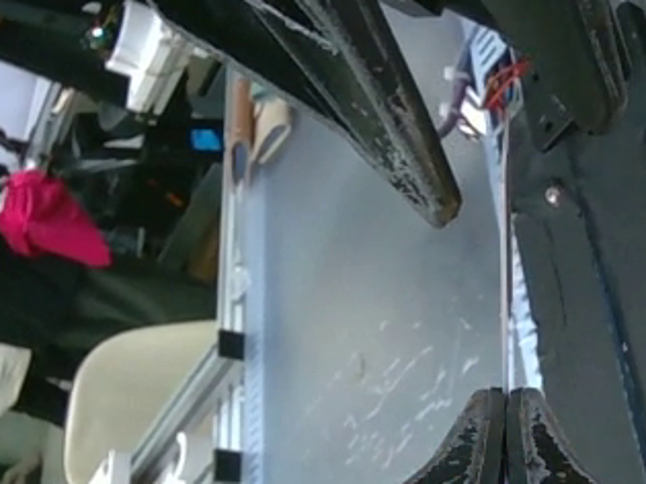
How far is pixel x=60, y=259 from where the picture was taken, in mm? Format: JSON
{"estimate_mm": 2909}
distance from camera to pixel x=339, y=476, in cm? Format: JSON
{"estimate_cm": 60.2}
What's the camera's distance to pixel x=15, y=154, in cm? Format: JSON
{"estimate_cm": 371.3}
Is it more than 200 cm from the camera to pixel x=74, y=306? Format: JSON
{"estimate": true}
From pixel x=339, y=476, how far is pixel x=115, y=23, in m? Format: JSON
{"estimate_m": 1.023}
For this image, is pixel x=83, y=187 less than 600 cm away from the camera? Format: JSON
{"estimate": true}
